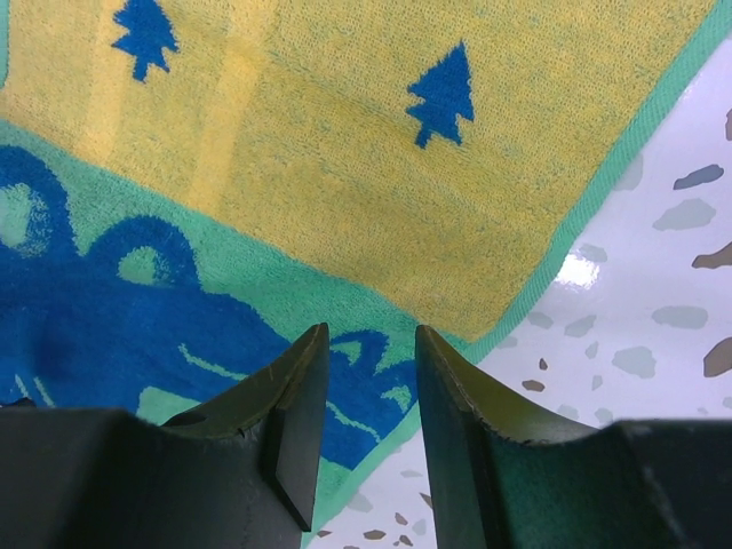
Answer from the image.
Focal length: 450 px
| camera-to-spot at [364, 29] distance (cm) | 16 |
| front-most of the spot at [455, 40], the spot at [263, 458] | spot at [263, 458] |
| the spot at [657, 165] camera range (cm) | 16 |
